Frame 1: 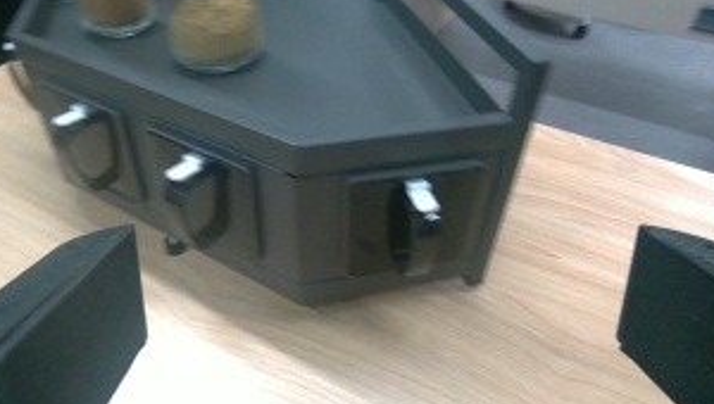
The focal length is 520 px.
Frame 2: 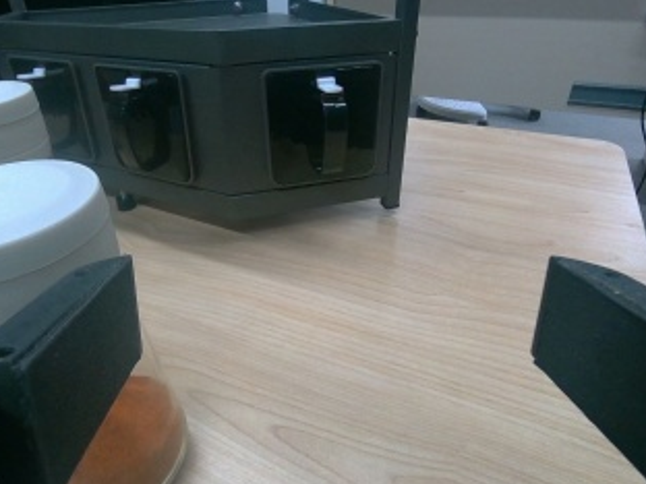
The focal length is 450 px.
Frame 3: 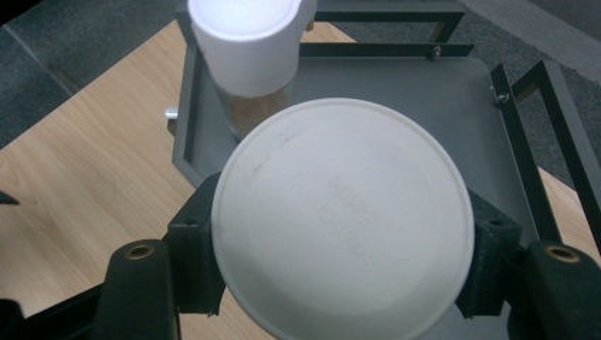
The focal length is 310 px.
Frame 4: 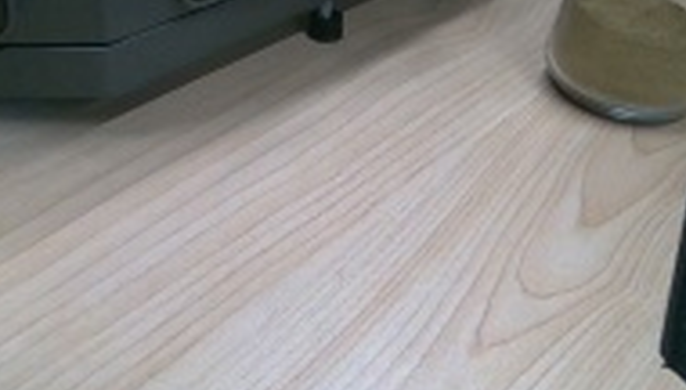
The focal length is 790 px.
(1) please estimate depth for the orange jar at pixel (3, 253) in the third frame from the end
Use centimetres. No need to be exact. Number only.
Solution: 12
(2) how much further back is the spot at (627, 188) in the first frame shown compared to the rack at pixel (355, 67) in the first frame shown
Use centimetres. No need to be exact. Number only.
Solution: 11
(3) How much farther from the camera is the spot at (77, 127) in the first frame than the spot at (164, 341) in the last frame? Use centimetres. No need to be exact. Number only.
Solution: 18
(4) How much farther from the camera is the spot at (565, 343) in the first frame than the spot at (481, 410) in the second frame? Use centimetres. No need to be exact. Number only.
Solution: 15
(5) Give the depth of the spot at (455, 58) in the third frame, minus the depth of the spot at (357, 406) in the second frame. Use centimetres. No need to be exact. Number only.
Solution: 14
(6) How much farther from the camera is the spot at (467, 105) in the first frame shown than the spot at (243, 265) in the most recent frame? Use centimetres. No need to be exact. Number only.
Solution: 17
